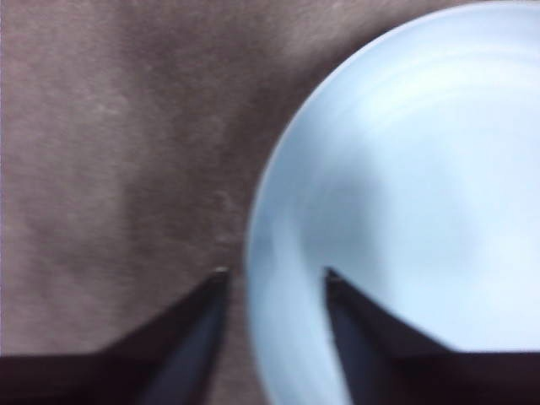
Is the plate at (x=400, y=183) further left than the gripper is? (Y/N)
Answer:
N.
Up-down offset from the TCP line to the plate, per the wrist camera in centimeters?
Answer:
Around 2.3 centimetres up, I think.
Please estimate how far the plate lies ahead of the gripper tips along its pointing axis. Answer in centimeters.
Answer:
Approx. 3.8 centimetres.
